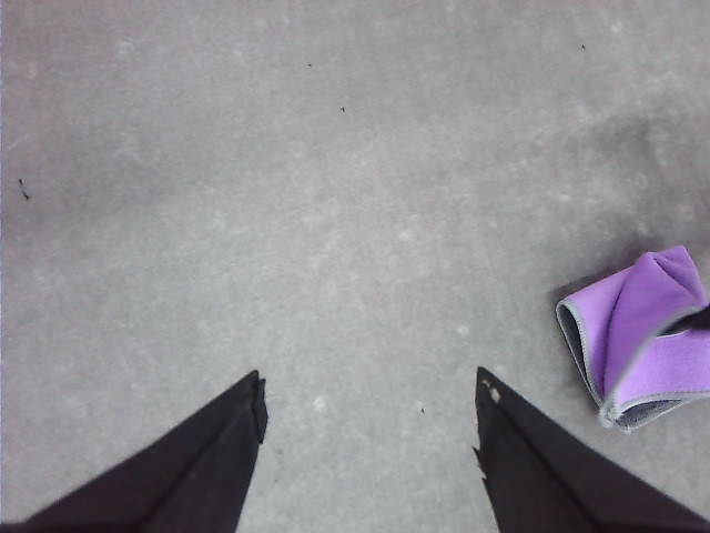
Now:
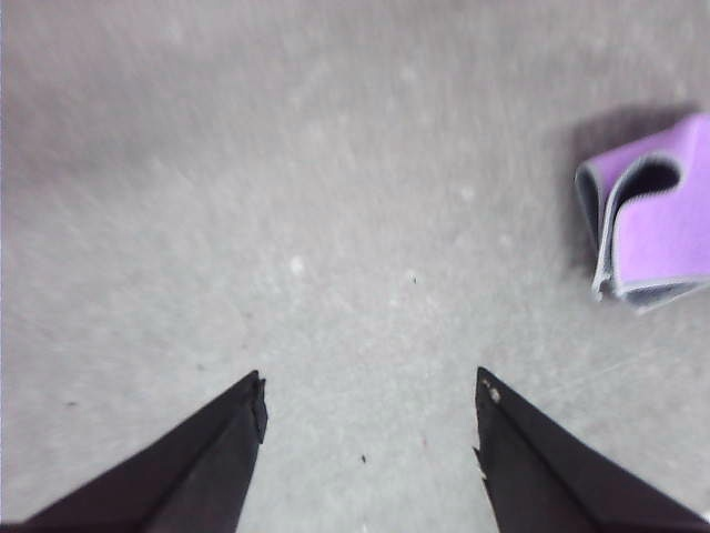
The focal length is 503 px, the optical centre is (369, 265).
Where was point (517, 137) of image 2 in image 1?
[502, 280]
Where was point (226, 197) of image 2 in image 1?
[260, 349]
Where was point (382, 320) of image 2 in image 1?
[395, 448]
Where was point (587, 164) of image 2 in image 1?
[566, 299]
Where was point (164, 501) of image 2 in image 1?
on the gripper
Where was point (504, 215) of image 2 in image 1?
[496, 348]
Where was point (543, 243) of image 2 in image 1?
[534, 370]
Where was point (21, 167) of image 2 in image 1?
[96, 337]
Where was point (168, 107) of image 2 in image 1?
[213, 280]
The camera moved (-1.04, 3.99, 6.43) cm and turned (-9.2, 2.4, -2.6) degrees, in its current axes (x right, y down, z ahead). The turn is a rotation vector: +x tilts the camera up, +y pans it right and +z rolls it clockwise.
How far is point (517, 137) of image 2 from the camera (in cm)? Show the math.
Same point in image 1: (502, 280)
Lens distortion: small
With the camera's turn undone = (502, 280) rotated by (9.2, -2.4, 2.6) degrees = (482, 205)
Disparity in y = 205 - 137 = 68 px
Pixels from centre = 205 - 265 = -60 px
Depth = (focal length * move down - pixels from centre * move ahead) / disparity = (503 * 3.99 - (-60) * 6.43) / 68 = (2006.97 - (-385.8)) / 68 = 2392.77 / 68 = 35.2 cm
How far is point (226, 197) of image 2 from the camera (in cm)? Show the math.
Same point in image 1: (260, 349)
Lens distortion: small
With the camera's turn undone = (260, 349) rotated by (9.2, -2.4, 2.6) degrees = (237, 262)
Disparity in y = 262 - 197 = 65 px
Pixels from centre = 262 - 265 = -3 px
Depth = (focal length * move down - pixels from centre * move ahead) / disparity = (503 * 3.99 - (-3) * 6.43) / 65 = (2006.97 - (-19.29)) / 65 = 2026.26 / 65 = 31.2 cm
